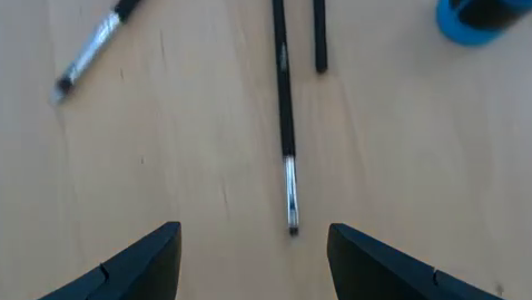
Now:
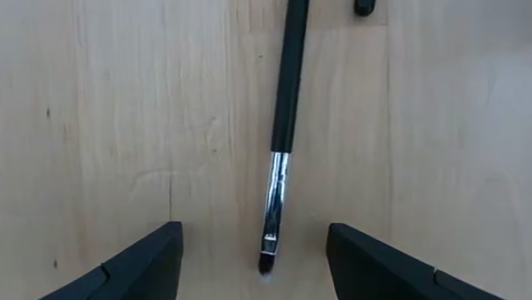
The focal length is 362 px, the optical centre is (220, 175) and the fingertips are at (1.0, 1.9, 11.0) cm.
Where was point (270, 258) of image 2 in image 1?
[295, 229]
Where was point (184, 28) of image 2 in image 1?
[219, 96]
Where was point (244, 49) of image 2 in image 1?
[256, 102]
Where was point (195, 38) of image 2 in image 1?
[227, 101]
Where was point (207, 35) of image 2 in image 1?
[233, 97]
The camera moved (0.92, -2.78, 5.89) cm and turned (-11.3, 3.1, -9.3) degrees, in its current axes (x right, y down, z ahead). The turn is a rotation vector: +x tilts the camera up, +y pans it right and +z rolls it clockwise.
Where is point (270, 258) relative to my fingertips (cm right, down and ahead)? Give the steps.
Same point in image 1: (295, 229)
Lens distortion: small
With the camera's turn undone = (295, 229) rotated by (11.3, -3.1, 9.3) degrees = (270, 167)
Disparity in y = 167 - 258 = -91 px
Pixels from centre = 167 - 175 = -8 px
Depth = (focal length * move down - pixels from centre * move ahead) / disparity = (362 * (-2.78) - (-8) * 5.89) / (-91) = (-1006.36 - (-47.12)) / (-91) = -959.24 / (-91) = 10.5 cm
Right of the camera = (x - centre x) * depth / focal length = (270 - 220) * 10.5 / 362 = 1.5 cm
Down from the camera = (y - centre y) * depth / focal length = (258 - 175) * 10.5 / 362 = 2.4 cm
From the fingertips = (right, down, depth) - fingertips = (1.5, 2.4, 10.5) - (1.0, 1.9, 11.0) = (0.5, 0.5, -0.5) cm
Between the fingers? yes
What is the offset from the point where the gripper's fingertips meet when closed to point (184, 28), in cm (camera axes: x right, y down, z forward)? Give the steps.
Same point in image 1: (219, 96)
Lens distortion: small
With the camera's turn undone = (219, 96) rotated by (11.3, -3.1, 9.3) degrees = (218, 16)
Disparity in x = 218 - 184 = 34 px
Pixels from centre = 218 - 220 = -2 px
Depth = (focal length * move right - pixels from centre * move ahead) / disparity = (362 * 0.92 - (-2) * 5.89) / 34 = (333.04 - (-11.78)) / 34 = 344.82 / 34 = 10.1 cm
Right of the camera = (x - centre x) * depth / focal length = (184 - 220) * 10.1 / 362 = -1.0 cm
Down from the camera = (y - centre y) * depth / focal length = (28 - 175) * 10.1 / 362 = -4.1 cm
From the fingertips = (right, down, depth) - fingertips = (-1.0, -4.1, 10.1) - (1.0, 1.9, 11.0) = (-2.0, -6.0, -0.9) cm
Between the fingers? no
